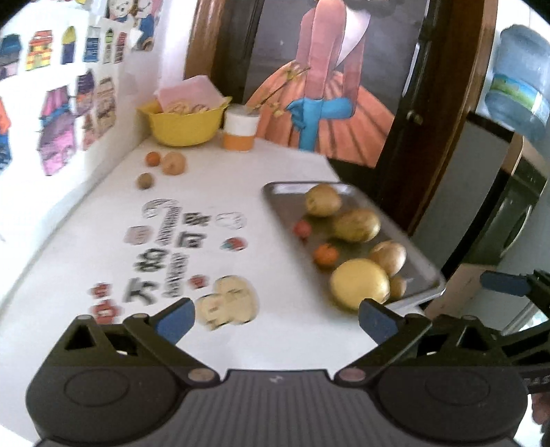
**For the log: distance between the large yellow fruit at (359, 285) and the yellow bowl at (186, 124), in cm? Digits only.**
45.6

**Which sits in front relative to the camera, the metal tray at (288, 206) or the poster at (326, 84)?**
metal tray

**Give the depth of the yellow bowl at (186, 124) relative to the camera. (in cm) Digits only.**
48.8

